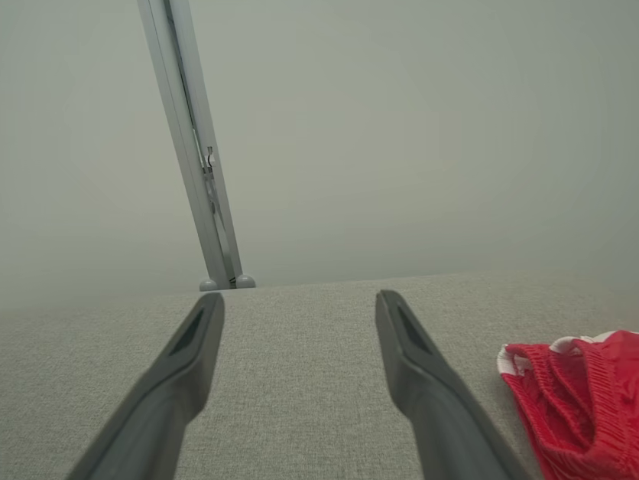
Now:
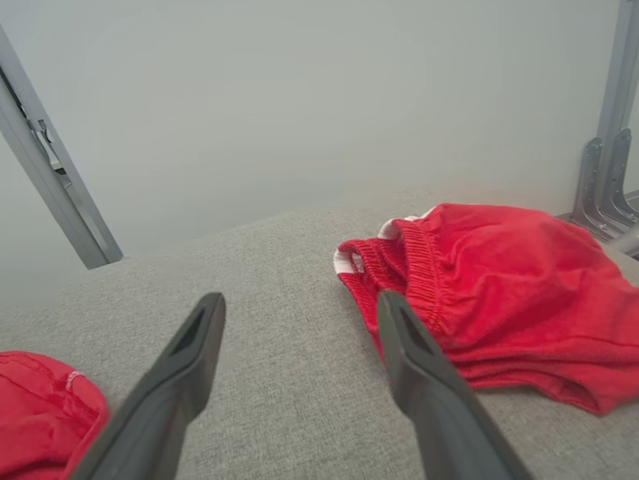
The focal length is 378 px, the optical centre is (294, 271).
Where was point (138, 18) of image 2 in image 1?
[314, 74]
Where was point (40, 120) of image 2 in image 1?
[210, 147]
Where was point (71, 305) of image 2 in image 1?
[226, 326]
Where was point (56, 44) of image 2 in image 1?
[239, 86]
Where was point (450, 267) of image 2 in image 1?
[629, 402]
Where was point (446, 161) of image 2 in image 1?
[578, 249]
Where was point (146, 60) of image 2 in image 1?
[311, 111]
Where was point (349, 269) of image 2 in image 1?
[512, 370]
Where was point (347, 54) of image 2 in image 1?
[500, 132]
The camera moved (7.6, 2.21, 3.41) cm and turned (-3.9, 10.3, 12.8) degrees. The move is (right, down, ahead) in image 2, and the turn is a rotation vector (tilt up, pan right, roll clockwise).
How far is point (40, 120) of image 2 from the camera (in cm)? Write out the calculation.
Same point in image 1: (210, 147)
Lens distortion: small
With the camera's turn undone = (210, 147) rotated by (3.9, -10.3, -12.8) degrees = (101, 141)
Disparity in x = 101 − 40 = 61 px
Pixels from centre = 101 − 294 = -193 px
Depth = (focal length × move right − pixels from centre × move ahead) / disparity = (378 × 7.6 − (-193) × 3.41) / 61 = (2872.8 − (-658.13)) / 61 = 3530.93 / 61 = 57.9 cm
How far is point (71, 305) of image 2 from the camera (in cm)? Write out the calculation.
Same point in image 1: (226, 326)
Lens distortion: small
With the camera's turn undone = (226, 326) rotated by (3.9, -10.3, -12.8) degrees = (166, 324)
Disparity in x = 166 − 71 = 95 px
Pixels from centre = 166 − 294 = -128 px
Depth = (focal length × move right − pixels from centre × move ahead) / disparity = (378 × 7.6 − (-128) × 3.41) / 95 = (2872.8 − (-436.48)) / 95 = 3309.28 / 95 = 34.8 cm
